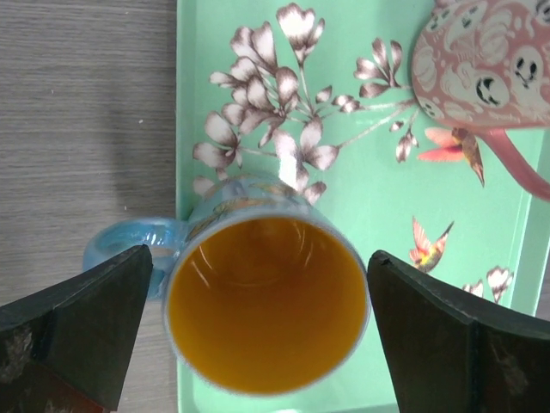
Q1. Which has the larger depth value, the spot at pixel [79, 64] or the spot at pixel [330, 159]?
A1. It would be the spot at pixel [330, 159].

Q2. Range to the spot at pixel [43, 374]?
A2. Looks like 7.5 cm.

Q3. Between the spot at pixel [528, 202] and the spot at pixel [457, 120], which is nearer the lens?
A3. The spot at pixel [457, 120] is nearer the lens.

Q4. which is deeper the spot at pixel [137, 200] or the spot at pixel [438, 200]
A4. The spot at pixel [438, 200] is more distant.

